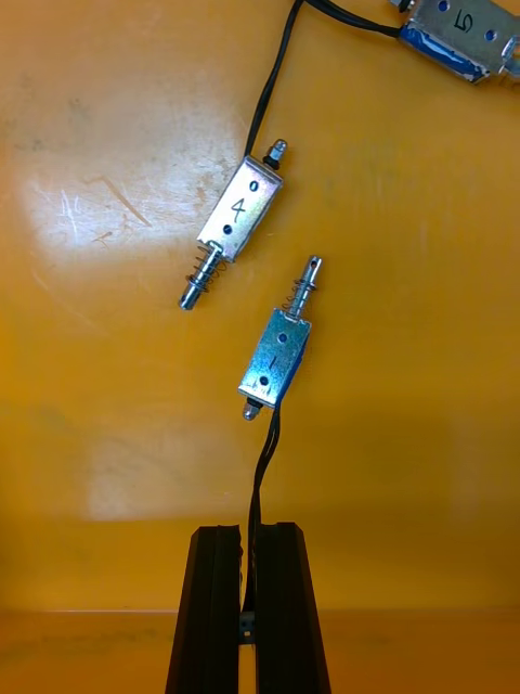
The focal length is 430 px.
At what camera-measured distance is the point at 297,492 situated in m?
0.172

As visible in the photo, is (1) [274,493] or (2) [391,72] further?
(1) [274,493]

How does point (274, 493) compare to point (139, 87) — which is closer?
point (139, 87)

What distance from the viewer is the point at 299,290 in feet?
0.478

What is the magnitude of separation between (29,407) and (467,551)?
18.9 cm

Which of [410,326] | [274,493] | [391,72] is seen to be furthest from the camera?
[274,493]

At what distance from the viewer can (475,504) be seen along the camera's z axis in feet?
0.556

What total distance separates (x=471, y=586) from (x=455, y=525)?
32 millimetres

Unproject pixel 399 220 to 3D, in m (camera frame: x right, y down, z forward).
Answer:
(0.050, -0.039, 0.143)

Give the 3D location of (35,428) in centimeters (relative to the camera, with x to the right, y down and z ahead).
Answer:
(-8.7, 3.7, 17.1)

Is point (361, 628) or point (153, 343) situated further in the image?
point (361, 628)

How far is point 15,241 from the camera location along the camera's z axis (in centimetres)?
15.1

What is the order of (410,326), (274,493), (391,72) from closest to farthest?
(391,72)
(410,326)
(274,493)

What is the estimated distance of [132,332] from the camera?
0.517ft

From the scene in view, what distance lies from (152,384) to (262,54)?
118mm

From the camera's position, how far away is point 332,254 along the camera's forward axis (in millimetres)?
147

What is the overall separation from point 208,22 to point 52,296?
10.5 centimetres

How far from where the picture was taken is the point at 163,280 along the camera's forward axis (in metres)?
0.152

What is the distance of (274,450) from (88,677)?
0.397 ft

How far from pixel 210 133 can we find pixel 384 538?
16.9 centimetres

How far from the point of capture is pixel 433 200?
140 millimetres

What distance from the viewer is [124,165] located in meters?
0.142

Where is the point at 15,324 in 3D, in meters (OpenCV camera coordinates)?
(-0.088, -0.004, 0.160)
